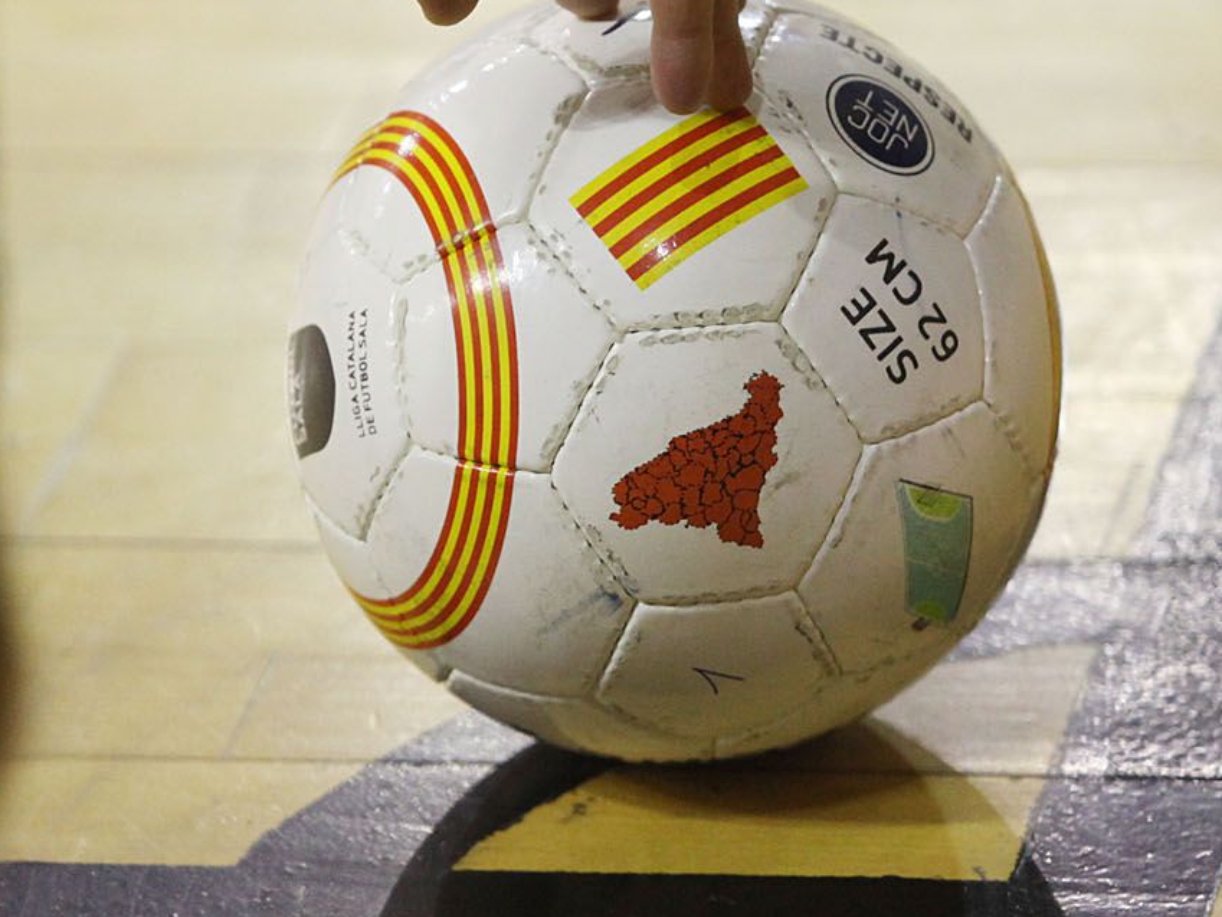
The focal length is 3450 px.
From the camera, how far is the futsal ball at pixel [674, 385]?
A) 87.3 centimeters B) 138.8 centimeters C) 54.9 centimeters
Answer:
A
